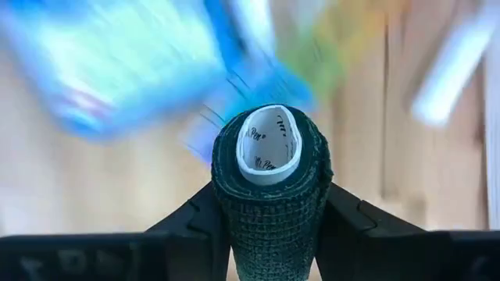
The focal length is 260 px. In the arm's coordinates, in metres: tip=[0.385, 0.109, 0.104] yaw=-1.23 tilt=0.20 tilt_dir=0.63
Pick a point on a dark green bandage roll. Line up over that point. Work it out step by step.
Dark green bandage roll: pixel (272, 183)
Where the gripper would land: (273, 182)
Gap right in the image: about -0.003 m
Gap up in the image: about 0.014 m
Image right, in the arm's axes = (cos(yaw), sin(yaw)) = (cos(-1.23), sin(-1.23)) = (0.334, -0.942)
Image up, in the arm's axes = (-sin(yaw), cos(yaw)) = (0.942, 0.334)
Move = gap right * image right + gap up * image up = -0.003 * (0.334, -0.942) + 0.014 * (0.942, 0.334) = (0.012, 0.008) m
Goal = tip + move = (0.385, 0.109) + (0.012, 0.008) = (0.397, 0.117) m
Distance to move = sqrt(0.012^2 + 0.008^2) = 0.014 m
Lined up before moving (within 0.02 m)? 0.014 < 0.02, so yes
